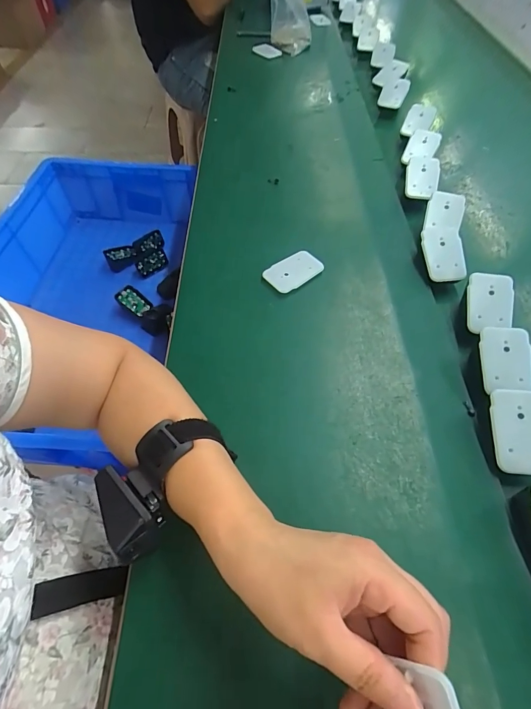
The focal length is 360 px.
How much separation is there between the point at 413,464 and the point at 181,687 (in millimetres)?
234

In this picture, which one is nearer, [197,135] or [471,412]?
[471,412]

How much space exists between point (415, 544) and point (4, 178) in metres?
2.086

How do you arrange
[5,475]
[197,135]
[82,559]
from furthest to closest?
[197,135], [82,559], [5,475]

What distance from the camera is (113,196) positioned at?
80.3 centimetres

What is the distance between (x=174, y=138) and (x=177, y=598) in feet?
5.266

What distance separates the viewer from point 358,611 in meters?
0.206

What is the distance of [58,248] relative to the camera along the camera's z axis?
778 mm

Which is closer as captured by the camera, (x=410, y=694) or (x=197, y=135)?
(x=410, y=694)

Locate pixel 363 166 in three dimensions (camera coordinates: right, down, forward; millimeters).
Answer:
(150, -286, 548)

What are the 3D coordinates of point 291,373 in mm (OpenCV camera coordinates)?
(26, 19, 357)

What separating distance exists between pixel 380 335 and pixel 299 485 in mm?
179

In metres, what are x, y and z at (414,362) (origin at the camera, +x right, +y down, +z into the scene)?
(0.150, 0.008, 0.364)

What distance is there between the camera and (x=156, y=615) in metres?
0.261

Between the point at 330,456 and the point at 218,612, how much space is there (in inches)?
5.69

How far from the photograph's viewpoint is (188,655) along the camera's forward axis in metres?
0.254

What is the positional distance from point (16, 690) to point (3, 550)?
0.122 meters

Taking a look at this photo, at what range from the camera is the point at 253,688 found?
0.808ft

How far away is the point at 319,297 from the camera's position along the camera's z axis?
410 mm

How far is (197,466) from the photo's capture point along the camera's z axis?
0.778 feet

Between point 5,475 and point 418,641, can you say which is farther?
point 5,475

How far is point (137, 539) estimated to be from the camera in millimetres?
230

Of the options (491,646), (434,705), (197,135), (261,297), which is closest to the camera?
(434,705)
